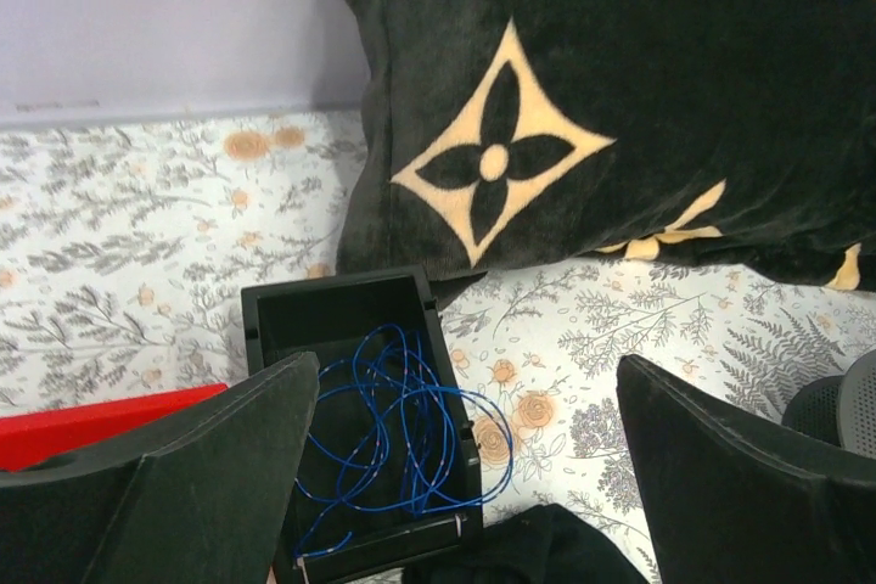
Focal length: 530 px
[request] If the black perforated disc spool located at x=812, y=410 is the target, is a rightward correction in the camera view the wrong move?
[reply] No.
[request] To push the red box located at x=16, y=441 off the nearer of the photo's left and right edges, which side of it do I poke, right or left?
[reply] Right.
